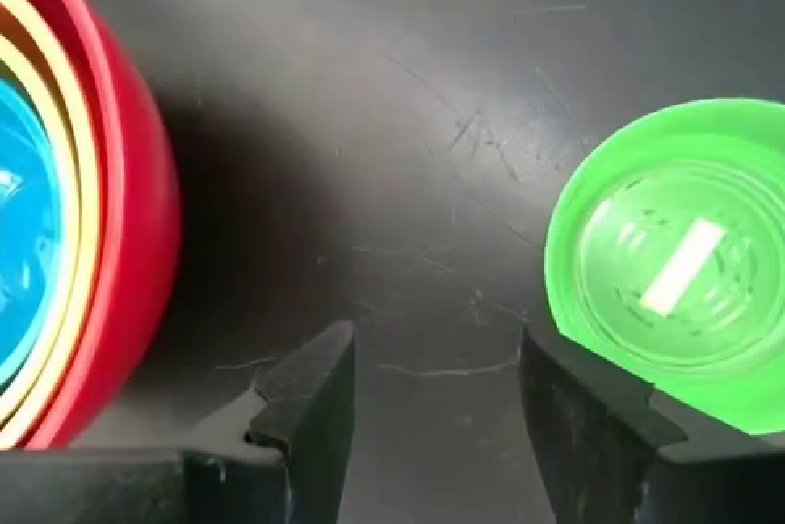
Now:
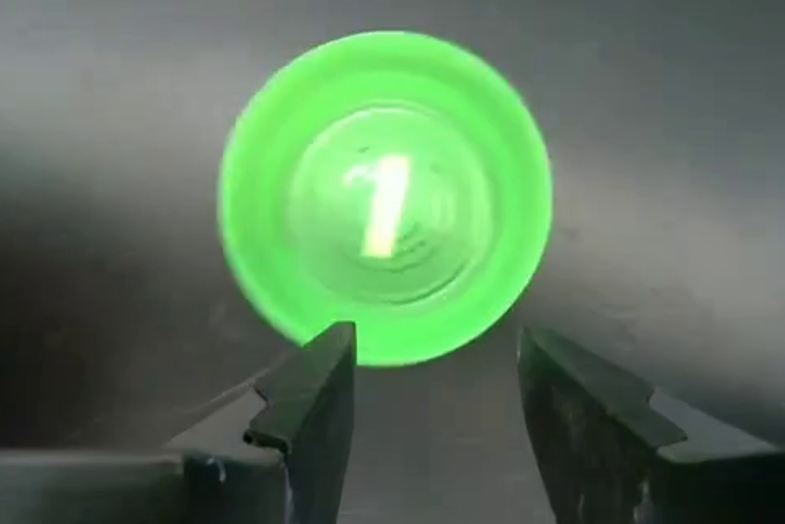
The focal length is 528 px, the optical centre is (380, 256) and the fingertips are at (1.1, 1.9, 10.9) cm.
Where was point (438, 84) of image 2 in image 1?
[777, 155]
